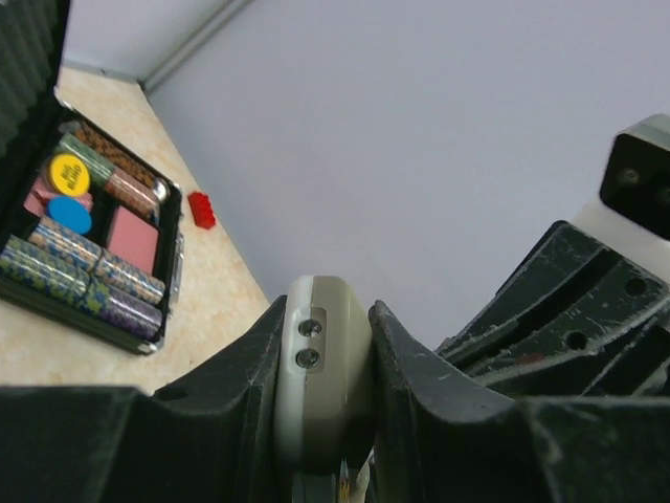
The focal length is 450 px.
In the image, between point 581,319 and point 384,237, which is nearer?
point 581,319

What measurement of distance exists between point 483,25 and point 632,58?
22.0cm

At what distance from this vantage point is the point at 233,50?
2.763 feet

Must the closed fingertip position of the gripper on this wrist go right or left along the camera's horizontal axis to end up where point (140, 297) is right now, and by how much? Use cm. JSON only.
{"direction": "left", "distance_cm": 22.5}

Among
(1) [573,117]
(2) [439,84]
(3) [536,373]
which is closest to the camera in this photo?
(3) [536,373]

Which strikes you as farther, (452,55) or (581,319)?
(452,55)

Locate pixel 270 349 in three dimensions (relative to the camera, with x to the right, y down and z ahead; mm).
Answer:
(-14, 21, 99)

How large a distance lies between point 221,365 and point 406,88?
74.5 cm

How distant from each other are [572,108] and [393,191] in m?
0.303

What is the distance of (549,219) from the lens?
0.727 meters

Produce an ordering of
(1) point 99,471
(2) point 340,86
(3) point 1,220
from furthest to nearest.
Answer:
(2) point 340,86 → (3) point 1,220 → (1) point 99,471

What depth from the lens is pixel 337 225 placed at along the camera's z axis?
83.8cm

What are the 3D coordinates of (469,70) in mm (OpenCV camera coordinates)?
(216, -290, 724)

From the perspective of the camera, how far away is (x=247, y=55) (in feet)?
2.737

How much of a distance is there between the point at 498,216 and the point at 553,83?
0.713 ft

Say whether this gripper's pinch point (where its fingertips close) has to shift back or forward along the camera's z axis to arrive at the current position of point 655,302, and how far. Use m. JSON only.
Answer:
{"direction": "forward", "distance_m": 0.026}

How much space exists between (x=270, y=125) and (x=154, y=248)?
0.352 m

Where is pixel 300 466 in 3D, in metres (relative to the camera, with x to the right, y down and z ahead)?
(-0.007, 0.044, 0.091)

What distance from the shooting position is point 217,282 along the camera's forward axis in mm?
732

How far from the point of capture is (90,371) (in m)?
0.465

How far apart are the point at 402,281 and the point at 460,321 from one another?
12.2 centimetres

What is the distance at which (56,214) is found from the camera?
0.497 meters

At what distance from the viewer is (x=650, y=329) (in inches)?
7.36

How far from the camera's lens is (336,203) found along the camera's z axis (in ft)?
2.725

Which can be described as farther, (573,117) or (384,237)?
(384,237)

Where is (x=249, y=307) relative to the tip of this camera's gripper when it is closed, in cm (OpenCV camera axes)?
(-14.4, 7.6, 62.3)

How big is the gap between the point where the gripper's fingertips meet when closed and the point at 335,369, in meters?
0.053
